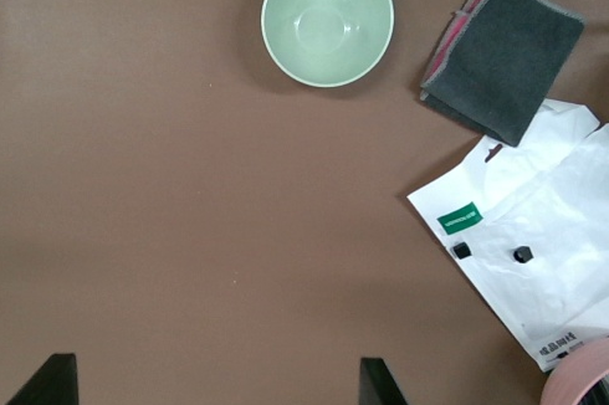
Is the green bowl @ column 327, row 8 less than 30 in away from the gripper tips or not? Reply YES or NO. YES
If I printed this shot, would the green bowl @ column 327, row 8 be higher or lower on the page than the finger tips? higher
